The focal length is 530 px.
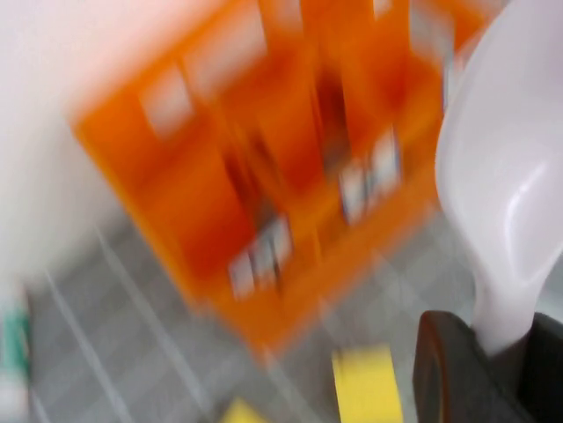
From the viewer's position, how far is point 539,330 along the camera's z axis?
0.101m

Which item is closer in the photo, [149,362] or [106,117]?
[106,117]

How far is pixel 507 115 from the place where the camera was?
104mm

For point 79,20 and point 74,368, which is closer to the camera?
point 79,20

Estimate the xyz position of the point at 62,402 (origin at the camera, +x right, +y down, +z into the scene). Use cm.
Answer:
(-16.4, 14.0, 40.8)

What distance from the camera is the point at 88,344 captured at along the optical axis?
0.423m

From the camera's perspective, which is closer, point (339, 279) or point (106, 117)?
point (106, 117)

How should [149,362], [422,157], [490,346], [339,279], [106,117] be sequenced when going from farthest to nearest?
[149,362] → [339,279] → [106,117] → [422,157] → [490,346]

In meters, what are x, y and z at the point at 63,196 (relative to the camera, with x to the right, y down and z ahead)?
(-0.164, -0.017, 0.410)

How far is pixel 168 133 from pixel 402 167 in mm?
171

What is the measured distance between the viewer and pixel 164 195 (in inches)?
12.65

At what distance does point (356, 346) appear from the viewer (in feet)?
1.222

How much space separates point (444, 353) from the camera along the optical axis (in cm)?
9.2

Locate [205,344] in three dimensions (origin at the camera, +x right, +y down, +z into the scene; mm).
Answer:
(-55, 95, 400)

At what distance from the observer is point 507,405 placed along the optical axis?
0.252ft

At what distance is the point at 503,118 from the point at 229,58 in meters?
0.298

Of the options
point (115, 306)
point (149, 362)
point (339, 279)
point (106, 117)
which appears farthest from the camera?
point (115, 306)

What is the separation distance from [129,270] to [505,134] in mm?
380

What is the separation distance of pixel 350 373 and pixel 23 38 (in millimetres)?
278

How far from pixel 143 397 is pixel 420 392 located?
326 millimetres

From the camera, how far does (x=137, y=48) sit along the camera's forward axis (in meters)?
0.356

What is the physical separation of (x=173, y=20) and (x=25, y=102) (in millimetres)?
109

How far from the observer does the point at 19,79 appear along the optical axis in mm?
326
